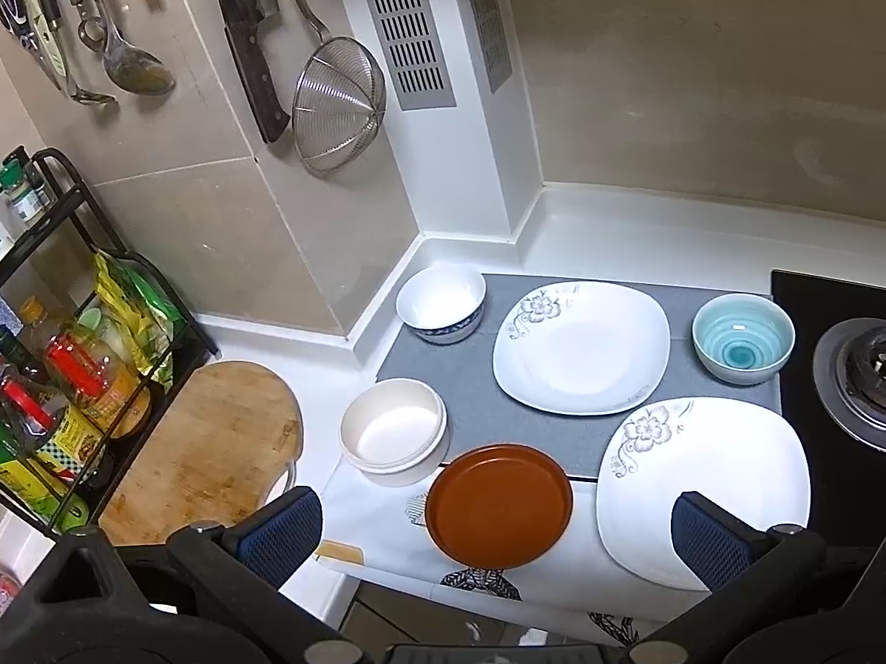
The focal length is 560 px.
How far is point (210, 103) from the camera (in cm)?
45.0
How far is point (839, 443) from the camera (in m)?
0.527
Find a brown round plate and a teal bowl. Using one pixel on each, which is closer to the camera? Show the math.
Brown round plate: at (499, 505), depth ~ 56.5 cm
Teal bowl: at (743, 339), depth ~ 62.8 cm
Compare the depths: 56.5 < 62.8
Answer: brown round plate
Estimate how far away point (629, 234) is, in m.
0.807
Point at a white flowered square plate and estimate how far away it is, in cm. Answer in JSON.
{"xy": [580, 346], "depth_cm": 67.8}
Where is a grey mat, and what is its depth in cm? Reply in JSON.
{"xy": [473, 405], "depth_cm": 65.3}
